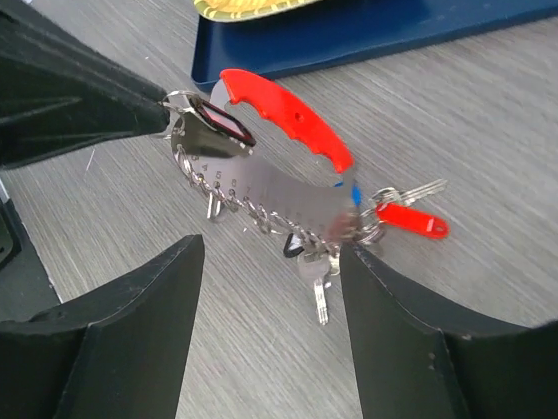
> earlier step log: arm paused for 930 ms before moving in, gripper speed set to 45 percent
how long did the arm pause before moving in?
930 ms
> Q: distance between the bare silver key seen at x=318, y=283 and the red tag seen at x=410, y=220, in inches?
3.0 in.
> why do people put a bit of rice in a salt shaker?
the rice soaks up moisture so the salt doesn't clump.
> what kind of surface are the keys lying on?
a grey wood-grain surface
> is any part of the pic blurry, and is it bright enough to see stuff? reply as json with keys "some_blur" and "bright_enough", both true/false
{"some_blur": true, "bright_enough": true}
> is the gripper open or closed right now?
it's open
